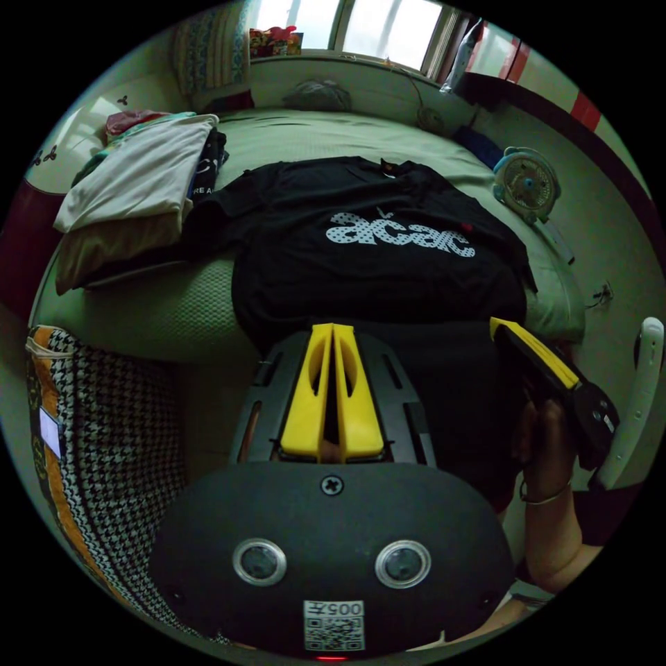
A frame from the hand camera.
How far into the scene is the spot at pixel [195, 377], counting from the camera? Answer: 715 millimetres
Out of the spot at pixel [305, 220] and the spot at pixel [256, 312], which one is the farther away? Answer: the spot at pixel [305, 220]
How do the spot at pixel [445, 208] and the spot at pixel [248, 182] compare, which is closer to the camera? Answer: the spot at pixel [248, 182]
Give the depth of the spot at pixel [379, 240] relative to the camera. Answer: 347 millimetres
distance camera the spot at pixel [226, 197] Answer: 321 millimetres
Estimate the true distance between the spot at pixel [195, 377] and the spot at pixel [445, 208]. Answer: 1094 millimetres
